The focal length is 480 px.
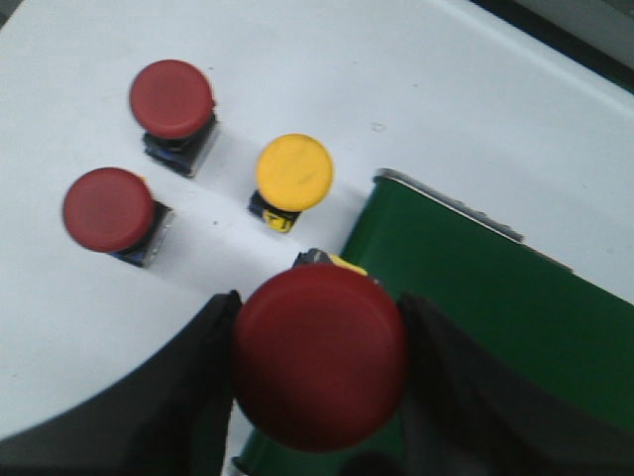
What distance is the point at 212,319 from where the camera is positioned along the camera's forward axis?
10.6cm

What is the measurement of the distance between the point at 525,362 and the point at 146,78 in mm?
227

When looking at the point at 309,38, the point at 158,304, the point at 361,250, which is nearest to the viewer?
the point at 361,250

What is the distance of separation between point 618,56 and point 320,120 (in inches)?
8.55

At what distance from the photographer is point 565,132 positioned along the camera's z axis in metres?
0.343

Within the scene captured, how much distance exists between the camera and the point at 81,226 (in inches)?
8.43

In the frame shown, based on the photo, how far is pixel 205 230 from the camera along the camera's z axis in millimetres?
294

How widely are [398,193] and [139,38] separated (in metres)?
0.193

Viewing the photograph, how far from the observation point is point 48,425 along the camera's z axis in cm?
6.7

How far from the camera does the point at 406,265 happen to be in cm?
23.8

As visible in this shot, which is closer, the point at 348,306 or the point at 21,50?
the point at 348,306

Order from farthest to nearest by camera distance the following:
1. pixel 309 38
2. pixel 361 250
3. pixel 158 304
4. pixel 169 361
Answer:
pixel 309 38 > pixel 158 304 > pixel 361 250 > pixel 169 361

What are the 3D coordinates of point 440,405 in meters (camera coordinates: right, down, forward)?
(0.023, 0.035, 0.090)

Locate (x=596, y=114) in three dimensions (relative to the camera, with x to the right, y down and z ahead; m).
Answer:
(0.199, -0.072, 0.349)

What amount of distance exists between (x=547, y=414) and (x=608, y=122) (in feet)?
1.125

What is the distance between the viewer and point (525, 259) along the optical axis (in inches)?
9.73

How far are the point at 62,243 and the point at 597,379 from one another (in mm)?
295

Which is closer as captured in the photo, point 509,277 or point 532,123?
point 509,277

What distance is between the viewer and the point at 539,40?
13.91 inches

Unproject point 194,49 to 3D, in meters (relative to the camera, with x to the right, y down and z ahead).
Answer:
(-0.078, -0.106, 0.311)

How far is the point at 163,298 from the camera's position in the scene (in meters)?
0.283

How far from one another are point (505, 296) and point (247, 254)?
0.147m
